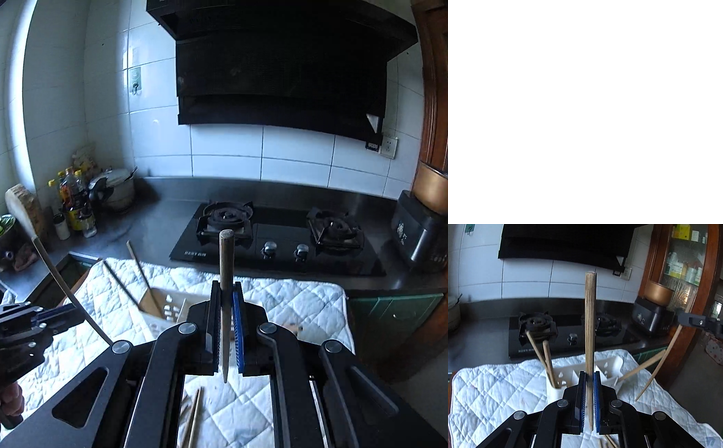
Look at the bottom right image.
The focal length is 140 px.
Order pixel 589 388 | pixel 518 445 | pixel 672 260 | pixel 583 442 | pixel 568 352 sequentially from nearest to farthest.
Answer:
pixel 518 445, pixel 589 388, pixel 583 442, pixel 568 352, pixel 672 260

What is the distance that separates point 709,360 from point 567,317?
12.267ft

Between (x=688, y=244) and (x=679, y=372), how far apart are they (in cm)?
121.8

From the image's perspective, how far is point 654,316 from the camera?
0.881 metres

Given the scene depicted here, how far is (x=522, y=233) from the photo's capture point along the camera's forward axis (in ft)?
1.882

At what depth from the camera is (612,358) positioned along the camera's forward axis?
362 mm

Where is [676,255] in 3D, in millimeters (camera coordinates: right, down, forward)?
(787, -716, 903)

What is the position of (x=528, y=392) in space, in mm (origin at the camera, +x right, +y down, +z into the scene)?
(-168, 164, 367)

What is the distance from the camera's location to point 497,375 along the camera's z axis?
1.279 ft

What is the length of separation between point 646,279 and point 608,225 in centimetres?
64.2

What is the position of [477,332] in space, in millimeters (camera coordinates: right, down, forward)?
(-592, -25, 609)

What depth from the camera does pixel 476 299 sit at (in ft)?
2.299

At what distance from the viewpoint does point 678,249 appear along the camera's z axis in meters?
0.865

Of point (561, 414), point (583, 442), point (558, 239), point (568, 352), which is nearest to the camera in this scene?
point (561, 414)

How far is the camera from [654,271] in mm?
1100

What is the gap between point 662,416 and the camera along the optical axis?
60 millimetres

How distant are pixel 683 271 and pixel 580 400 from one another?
129.0 centimetres

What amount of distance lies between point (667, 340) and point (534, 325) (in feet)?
3.056

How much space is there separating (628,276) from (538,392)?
3.765 ft

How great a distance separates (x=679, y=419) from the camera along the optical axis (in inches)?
13.14

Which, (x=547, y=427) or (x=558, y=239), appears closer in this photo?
(x=547, y=427)
